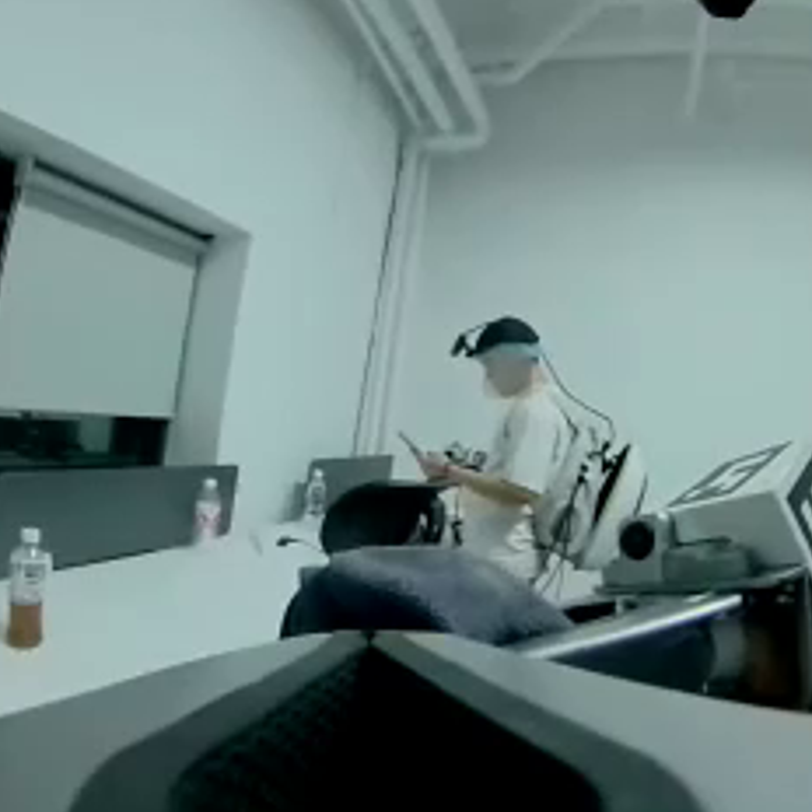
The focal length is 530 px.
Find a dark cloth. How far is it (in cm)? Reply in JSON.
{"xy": [372, 589], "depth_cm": 16.1}
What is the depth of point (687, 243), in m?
2.16
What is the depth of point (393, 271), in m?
2.56
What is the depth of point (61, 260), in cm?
128.2
